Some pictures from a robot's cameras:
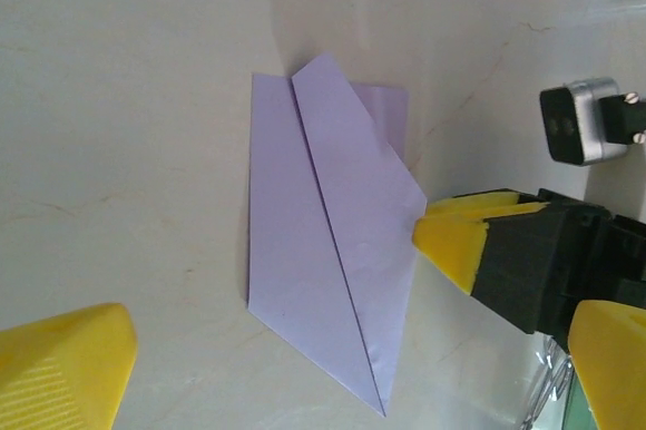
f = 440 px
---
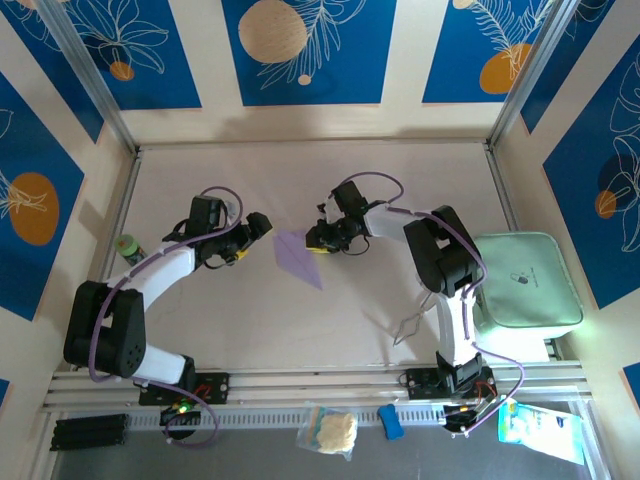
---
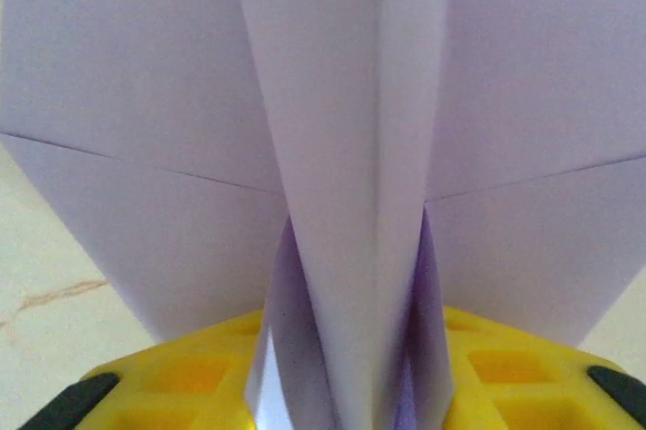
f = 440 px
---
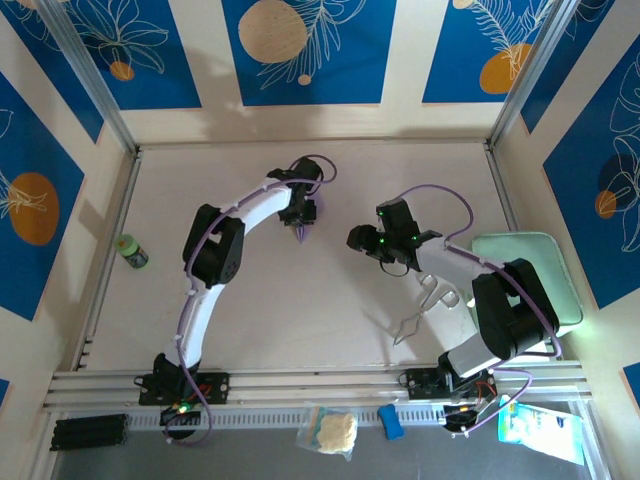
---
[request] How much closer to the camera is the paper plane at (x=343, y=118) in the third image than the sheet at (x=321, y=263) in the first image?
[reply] 134 mm
